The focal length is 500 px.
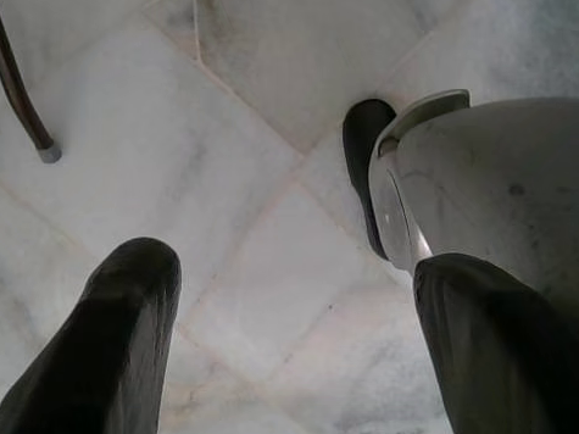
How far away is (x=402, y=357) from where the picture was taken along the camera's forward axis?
2.136 feet

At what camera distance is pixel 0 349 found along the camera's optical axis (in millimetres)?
680

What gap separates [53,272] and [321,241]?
36.3 centimetres

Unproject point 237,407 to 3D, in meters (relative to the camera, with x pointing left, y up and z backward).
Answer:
(0.074, -0.269, -0.679)

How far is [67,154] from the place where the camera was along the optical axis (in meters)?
0.611

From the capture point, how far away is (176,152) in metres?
0.607

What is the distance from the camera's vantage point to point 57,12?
57.9 cm

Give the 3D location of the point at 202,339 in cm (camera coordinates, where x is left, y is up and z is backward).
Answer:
(11.8, -16.7, -65.8)

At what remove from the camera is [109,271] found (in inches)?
3.21

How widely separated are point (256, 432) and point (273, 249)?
274mm

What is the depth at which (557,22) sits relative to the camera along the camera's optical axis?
0.563 m

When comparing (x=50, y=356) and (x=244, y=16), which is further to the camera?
(x=244, y=16)

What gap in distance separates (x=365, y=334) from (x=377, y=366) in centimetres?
5.0

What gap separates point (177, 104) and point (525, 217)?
53.0cm

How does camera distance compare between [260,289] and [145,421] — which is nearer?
[145,421]

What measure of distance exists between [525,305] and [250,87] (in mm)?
549

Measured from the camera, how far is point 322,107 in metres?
0.592

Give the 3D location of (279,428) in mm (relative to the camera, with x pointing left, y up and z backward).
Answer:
(14, -301, -685)

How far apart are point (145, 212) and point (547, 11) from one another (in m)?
0.516

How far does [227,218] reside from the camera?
0.623 m

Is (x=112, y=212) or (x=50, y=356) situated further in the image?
(x=112, y=212)
